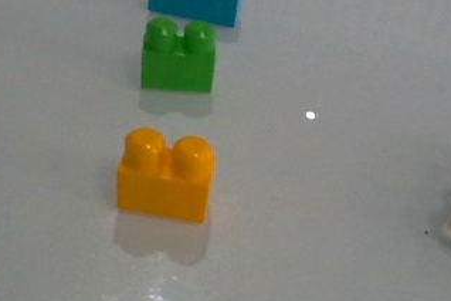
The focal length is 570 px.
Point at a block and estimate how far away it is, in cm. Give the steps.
Location: (162, 181)
Edge pixels: (119, 166), (212, 182)
Apparent span = sqrt((212 - 119)**2 + (182 - 166)**2) = 94 px
Real span ~ 6.2 cm
Depth = focal length * real span / apparent span = 570 * 6.2 / 94 = 37.6 cm
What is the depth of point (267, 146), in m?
0.470
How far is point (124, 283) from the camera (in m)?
0.361
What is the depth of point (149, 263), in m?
0.374
